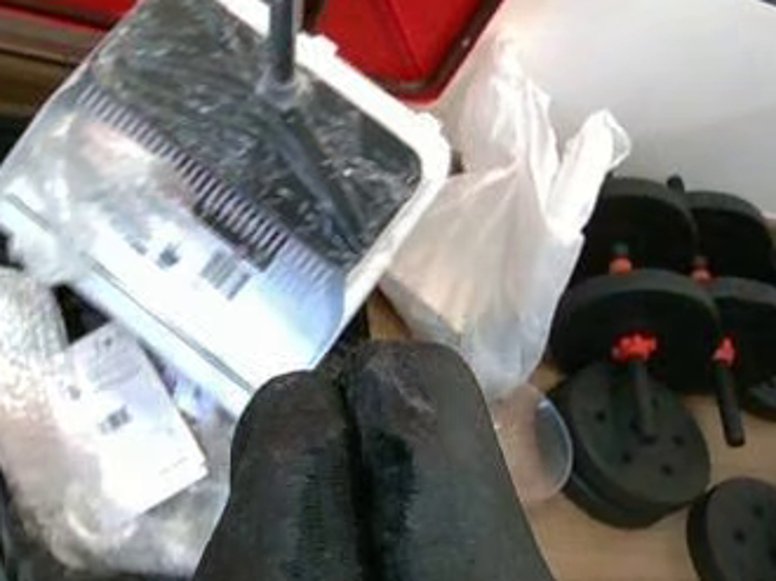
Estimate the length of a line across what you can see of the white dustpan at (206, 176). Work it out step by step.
True size ≈ 25.2 cm
Opposite edges: (71, 77), (367, 295)
Apparent size = sqrt((367 - 71)^2 + (295 - 77)^2) = 368 px
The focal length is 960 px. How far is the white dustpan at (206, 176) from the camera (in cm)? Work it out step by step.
Depth = focal length * true size / apparent size = 960 * 25.2 / 368 = 65.7 cm
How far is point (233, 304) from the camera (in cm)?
66.1
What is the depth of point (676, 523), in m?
1.156
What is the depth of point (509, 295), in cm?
111.3
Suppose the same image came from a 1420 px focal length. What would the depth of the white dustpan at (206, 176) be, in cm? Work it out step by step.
Depth = focal length * true size / apparent size = 1420 * 25.2 / 368 = 97.2 cm
